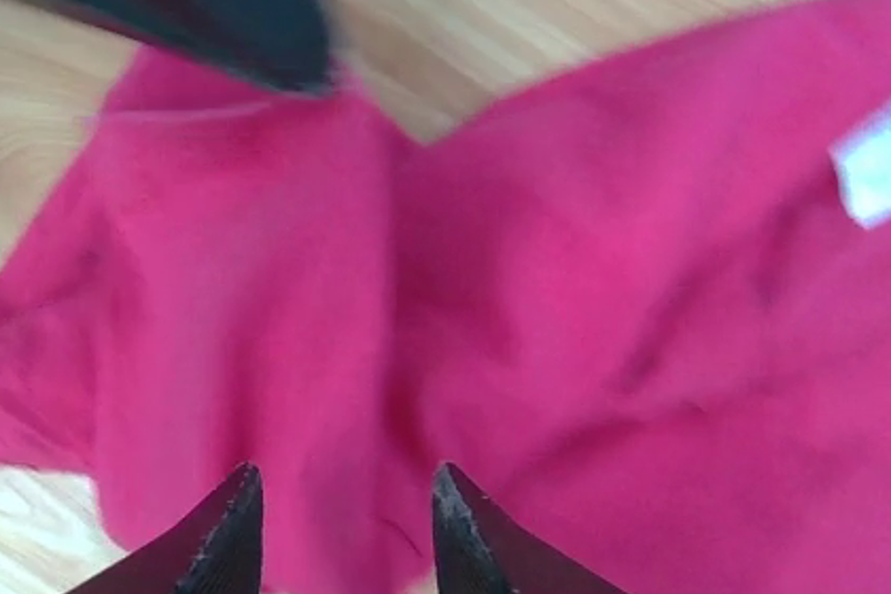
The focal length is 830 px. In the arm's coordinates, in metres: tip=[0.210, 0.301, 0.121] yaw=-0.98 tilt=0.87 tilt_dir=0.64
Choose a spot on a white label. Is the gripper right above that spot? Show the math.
White label: pixel (883, 158)
Where the gripper would land: (362, 464)
Error right in the picture: about 0.143 m
Error up in the picture: about 0.084 m
Picture right, in the arm's axes = (cos(yaw), sin(yaw)) = (cos(-0.98), sin(-0.98)) = (0.557, -0.830)
Picture up, in the arm's axes = (-sin(yaw), cos(yaw)) = (0.830, 0.557)
Move = error right * picture right + error up * picture up = 0.143 * (0.557, -0.830) + 0.084 * (0.830, 0.557) = (0.149, -0.072) m
New position = tip + move = (0.210, 0.301) + (0.149, -0.072) = (0.359, 0.229) m
Distance to move = sqrt(0.149^2 + (-0.072)^2) = 0.165 m
Lined up (within 0.02 m)? 0.165 >= 0.02, so no
